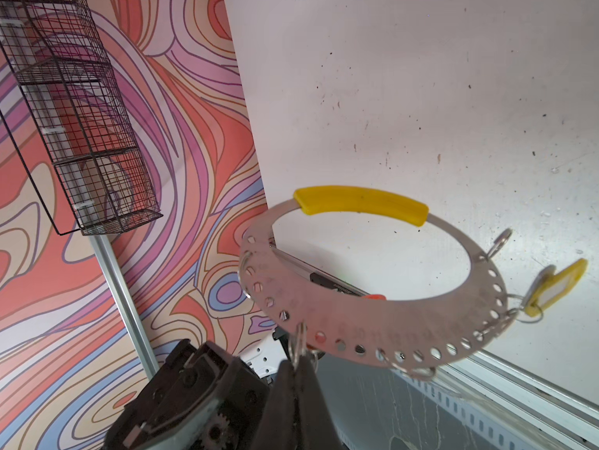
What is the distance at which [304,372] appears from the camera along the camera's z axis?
0.083m

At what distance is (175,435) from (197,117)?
0.621 m

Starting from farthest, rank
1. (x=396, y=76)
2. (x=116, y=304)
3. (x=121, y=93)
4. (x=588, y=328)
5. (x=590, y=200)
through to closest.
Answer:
(x=116, y=304) > (x=121, y=93) > (x=396, y=76) > (x=588, y=328) > (x=590, y=200)

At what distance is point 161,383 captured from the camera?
0.165 meters

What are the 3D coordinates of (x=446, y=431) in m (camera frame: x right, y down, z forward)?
(0.221, 0.290, 0.405)

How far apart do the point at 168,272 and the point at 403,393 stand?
1.787ft

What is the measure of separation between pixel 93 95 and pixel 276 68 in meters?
0.352

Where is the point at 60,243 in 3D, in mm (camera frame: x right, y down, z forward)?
(-467, 33, 497)

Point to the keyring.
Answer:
(336, 321)

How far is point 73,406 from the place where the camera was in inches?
21.59

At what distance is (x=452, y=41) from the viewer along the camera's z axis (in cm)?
25.2

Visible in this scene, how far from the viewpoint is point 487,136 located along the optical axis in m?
0.253

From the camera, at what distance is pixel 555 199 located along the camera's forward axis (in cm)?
22.8

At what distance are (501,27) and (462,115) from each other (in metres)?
0.067

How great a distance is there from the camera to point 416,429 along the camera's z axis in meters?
0.460

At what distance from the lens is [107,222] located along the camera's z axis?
51.1 cm

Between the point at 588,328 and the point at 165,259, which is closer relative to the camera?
the point at 588,328

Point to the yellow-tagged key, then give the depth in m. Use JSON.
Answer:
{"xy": [557, 288], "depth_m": 0.242}

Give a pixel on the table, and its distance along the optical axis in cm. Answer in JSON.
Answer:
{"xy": [459, 110], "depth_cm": 26.5}

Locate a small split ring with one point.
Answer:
(299, 340)

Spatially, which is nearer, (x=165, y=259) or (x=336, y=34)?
(x=336, y=34)
